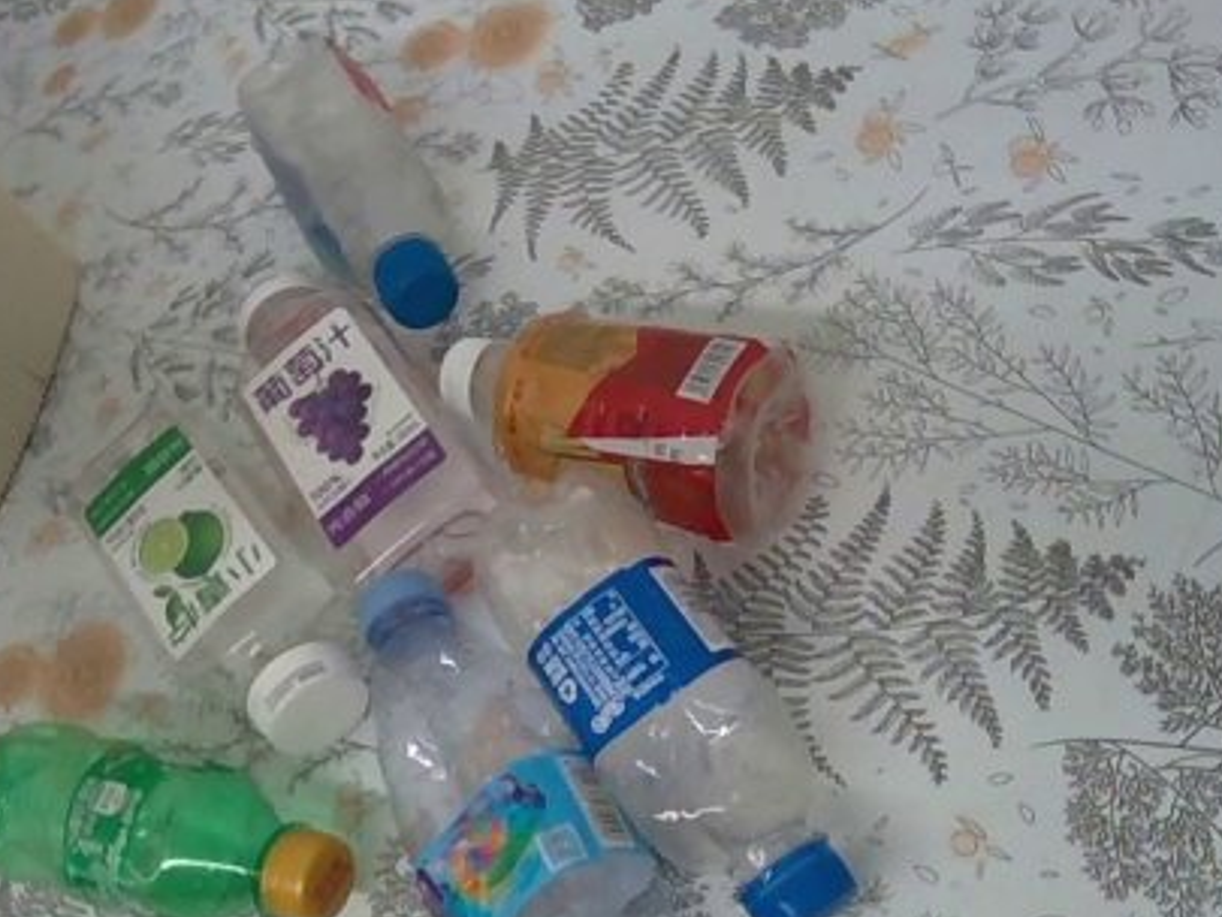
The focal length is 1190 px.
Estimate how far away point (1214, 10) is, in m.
0.407
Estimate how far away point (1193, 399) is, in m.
0.365
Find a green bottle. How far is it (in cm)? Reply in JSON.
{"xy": [67, 806], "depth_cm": 39.7}
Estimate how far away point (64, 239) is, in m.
0.609
